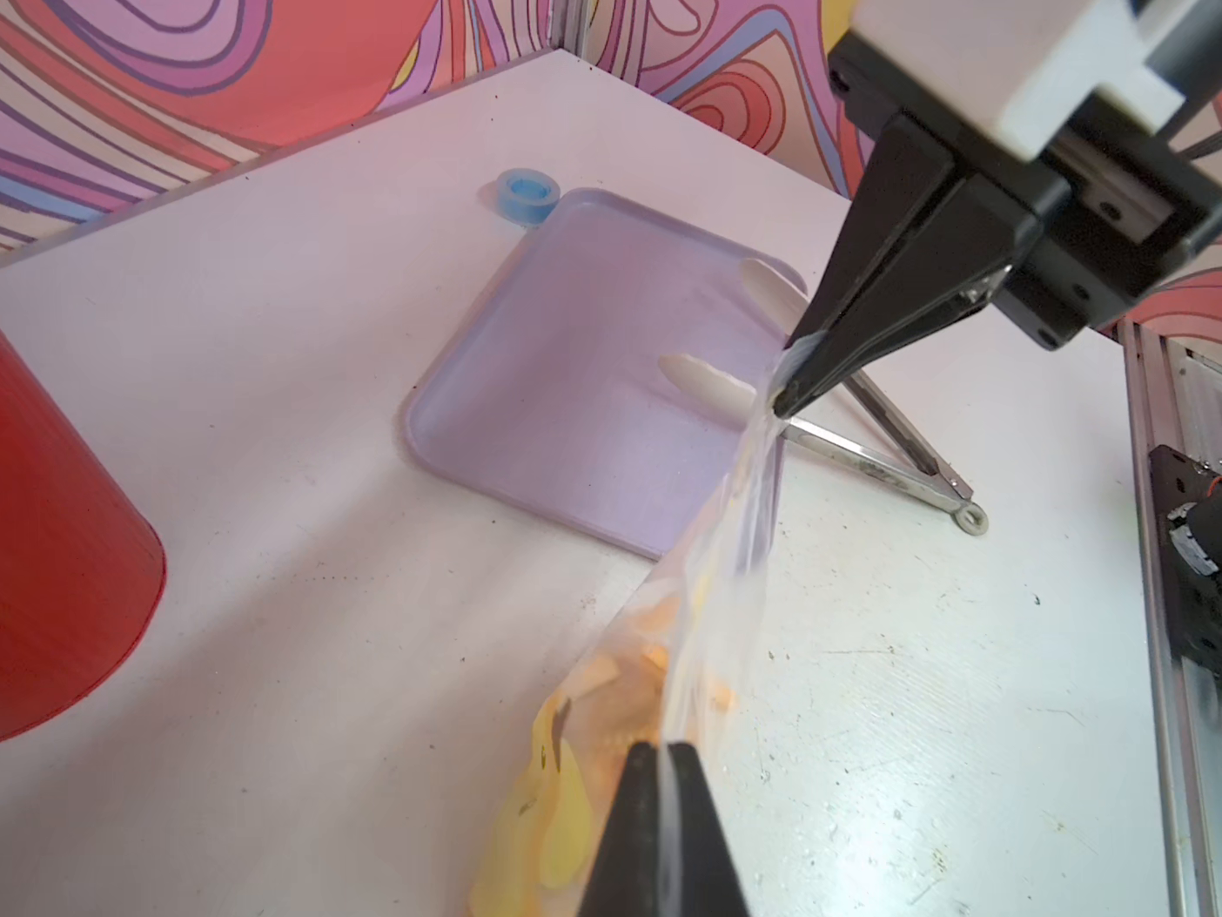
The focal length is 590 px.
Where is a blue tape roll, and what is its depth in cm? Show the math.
Location: (527, 194)
Opposite edges: (495, 181), (552, 210)
Size in the image = sqrt((552 - 495)^2 + (210 - 181)^2) = 64 px
Actual size: about 5.6 cm
Distance = focal length * actual size / size in the image = 590 * 5.6 / 64 = 51.6 cm
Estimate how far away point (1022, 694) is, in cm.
33.7
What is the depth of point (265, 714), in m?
0.242
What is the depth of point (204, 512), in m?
0.285
